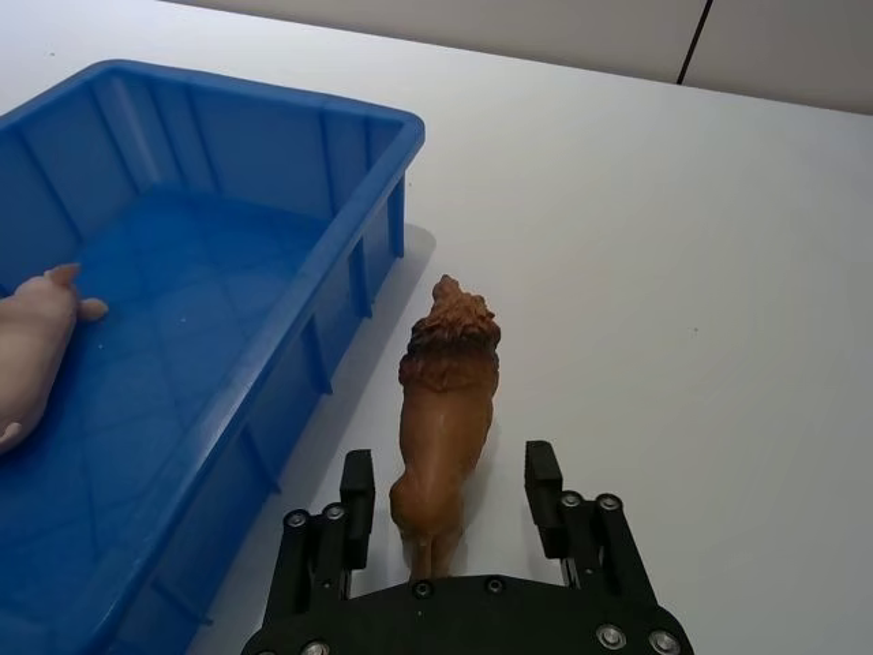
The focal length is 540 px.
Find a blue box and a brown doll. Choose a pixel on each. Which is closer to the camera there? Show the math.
Blue box: at (228, 210), depth ≈ 30.5 cm
Brown doll: at (450, 375), depth ≈ 17.1 cm
Depths: 17.1 < 30.5
Answer: brown doll
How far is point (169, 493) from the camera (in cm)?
12.9
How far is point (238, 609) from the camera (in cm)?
17.6
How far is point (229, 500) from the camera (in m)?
0.167
